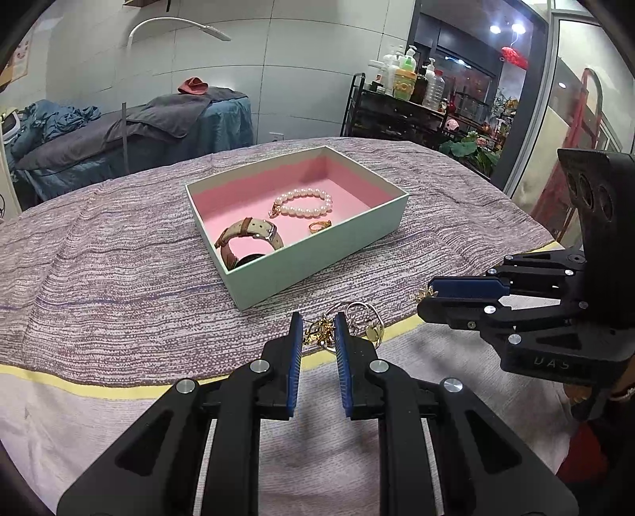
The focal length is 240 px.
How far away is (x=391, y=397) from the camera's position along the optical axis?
0.064 m

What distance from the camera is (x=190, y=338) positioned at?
0.164m

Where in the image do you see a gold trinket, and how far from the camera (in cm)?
(318,334), 12.6 cm

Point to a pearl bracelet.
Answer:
[304, 203]

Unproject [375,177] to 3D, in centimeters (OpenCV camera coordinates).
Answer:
(6.8, -9.2, 26.9)

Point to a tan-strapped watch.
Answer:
(246, 238)

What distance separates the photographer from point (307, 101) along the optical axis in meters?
1.147

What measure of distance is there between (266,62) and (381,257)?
4.352ft

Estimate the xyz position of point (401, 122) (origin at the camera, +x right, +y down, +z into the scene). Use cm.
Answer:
(31.3, -49.8, 76.9)

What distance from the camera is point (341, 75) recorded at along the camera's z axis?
3.402 feet

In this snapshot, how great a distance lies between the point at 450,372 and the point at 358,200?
0.230m

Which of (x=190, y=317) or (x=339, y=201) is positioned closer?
(x=190, y=317)

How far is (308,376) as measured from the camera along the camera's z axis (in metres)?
0.154

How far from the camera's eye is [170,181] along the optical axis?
331 mm

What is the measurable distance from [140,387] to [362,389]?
16.3cm

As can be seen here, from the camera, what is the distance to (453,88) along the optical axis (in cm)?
331.1

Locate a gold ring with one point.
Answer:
[320,226]

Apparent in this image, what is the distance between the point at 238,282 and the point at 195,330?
0.058 metres

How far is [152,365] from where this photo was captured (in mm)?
140

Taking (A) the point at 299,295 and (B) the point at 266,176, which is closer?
(A) the point at 299,295
